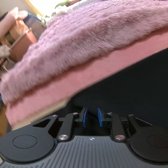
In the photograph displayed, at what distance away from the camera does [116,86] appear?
0.705 ft

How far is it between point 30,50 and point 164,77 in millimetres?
816

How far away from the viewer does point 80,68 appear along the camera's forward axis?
309mm

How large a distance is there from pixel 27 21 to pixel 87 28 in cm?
191.5

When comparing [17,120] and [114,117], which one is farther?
[17,120]

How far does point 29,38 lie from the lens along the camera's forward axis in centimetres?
133.7

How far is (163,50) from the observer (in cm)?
19.7

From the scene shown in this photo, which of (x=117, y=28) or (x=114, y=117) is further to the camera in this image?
(x=117, y=28)

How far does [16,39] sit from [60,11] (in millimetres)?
998

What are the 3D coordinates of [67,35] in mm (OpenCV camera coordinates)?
(-57, -159, 284)

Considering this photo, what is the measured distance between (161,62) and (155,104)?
0.395ft

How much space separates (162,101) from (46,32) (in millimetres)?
1407

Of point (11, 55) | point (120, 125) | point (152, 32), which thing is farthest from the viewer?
point (11, 55)

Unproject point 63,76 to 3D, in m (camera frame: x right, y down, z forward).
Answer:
(-0.070, -0.026, 0.323)

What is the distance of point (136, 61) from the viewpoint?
24.6 centimetres

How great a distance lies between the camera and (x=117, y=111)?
179 millimetres

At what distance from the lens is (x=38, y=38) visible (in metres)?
1.700

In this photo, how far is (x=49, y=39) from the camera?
23.50 inches

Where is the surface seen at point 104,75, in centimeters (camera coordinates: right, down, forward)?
(6.0, -2.4, 27.3)

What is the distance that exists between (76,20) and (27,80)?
21.86 inches

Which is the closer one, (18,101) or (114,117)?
(114,117)

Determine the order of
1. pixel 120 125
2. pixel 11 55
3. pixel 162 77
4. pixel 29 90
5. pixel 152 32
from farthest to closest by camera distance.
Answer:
pixel 11 55 → pixel 29 90 → pixel 152 32 → pixel 162 77 → pixel 120 125

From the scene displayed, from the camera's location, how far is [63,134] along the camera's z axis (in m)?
0.064
